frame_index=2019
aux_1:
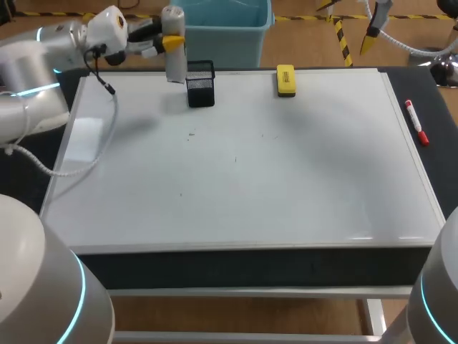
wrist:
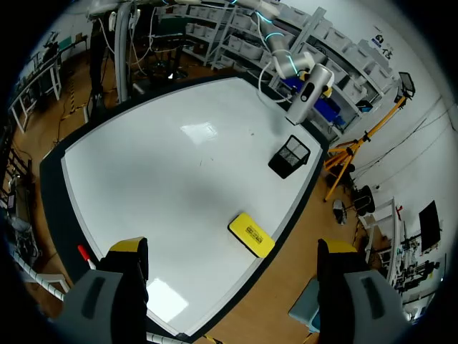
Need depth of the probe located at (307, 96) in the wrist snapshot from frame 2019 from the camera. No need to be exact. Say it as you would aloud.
Thirty centimetres
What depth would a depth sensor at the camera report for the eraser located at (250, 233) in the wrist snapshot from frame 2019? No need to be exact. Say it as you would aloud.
Thirty-one centimetres
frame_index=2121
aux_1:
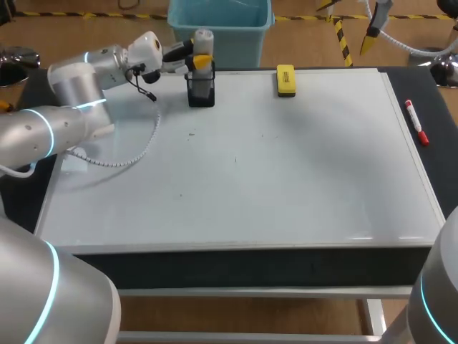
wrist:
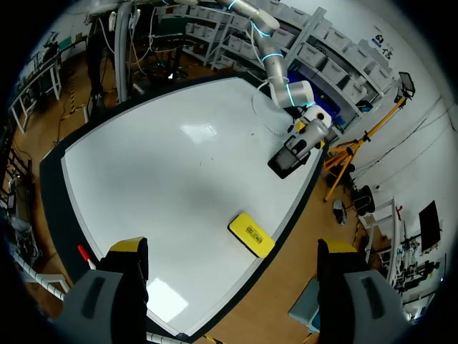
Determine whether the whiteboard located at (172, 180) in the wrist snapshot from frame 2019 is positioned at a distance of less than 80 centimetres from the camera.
Yep
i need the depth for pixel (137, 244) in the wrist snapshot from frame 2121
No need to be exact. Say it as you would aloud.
Seven centimetres
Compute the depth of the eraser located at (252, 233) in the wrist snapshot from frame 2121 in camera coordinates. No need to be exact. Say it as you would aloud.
Thirty-one centimetres
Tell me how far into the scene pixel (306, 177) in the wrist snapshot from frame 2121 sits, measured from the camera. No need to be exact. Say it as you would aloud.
Forty-nine centimetres
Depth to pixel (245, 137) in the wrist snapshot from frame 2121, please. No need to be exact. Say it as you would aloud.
Forty-eight centimetres
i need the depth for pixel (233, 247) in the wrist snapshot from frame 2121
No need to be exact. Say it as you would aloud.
Thirty-one centimetres
